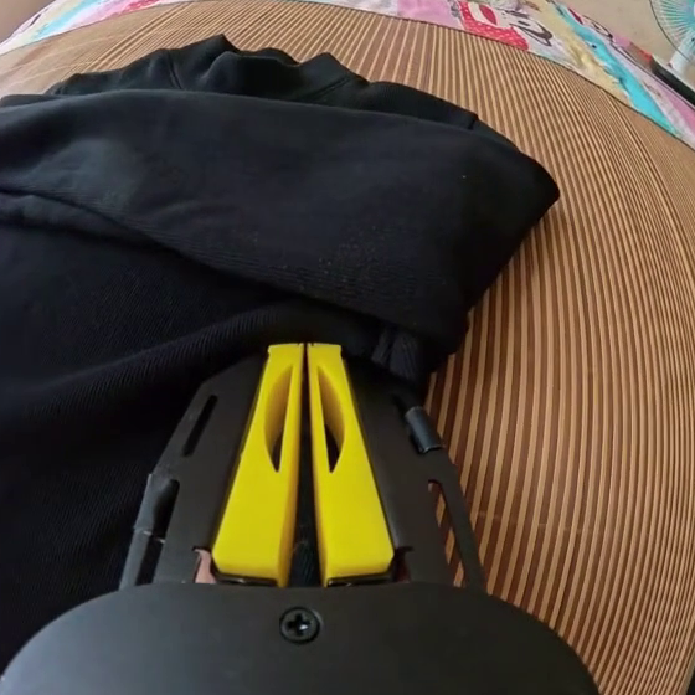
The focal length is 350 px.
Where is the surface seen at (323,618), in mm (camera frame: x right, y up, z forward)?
(-2, -41, 44)

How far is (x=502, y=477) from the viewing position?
0.17 metres

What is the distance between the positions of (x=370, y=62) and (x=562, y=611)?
53.0 centimetres

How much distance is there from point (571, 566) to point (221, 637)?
0.684 ft

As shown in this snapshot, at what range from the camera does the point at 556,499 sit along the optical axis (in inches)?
6.76

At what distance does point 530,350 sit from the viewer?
206 millimetres

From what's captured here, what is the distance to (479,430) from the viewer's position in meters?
0.18

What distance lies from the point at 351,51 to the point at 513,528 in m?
0.51

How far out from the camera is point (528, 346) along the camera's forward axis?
8.13 inches

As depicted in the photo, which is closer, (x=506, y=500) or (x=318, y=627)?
(x=318, y=627)

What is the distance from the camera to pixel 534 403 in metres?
0.19

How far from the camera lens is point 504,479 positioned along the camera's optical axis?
0.569 feet

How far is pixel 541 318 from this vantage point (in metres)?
0.22

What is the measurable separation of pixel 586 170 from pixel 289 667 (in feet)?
1.44

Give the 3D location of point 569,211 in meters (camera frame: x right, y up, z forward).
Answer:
(0.200, 0.119, 0.266)

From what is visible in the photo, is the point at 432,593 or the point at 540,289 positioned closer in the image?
the point at 432,593

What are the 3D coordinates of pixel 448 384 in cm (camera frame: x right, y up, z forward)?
(5.7, -2.0, 19.1)

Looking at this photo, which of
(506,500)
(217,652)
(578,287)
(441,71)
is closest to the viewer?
(217,652)

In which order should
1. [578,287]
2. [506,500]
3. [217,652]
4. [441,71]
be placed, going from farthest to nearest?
[441,71], [578,287], [506,500], [217,652]

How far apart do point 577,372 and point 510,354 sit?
0.05 m

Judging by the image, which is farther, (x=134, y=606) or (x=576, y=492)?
(x=576, y=492)

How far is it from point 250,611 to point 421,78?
0.46 m

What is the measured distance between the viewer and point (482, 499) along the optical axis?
0.551ft
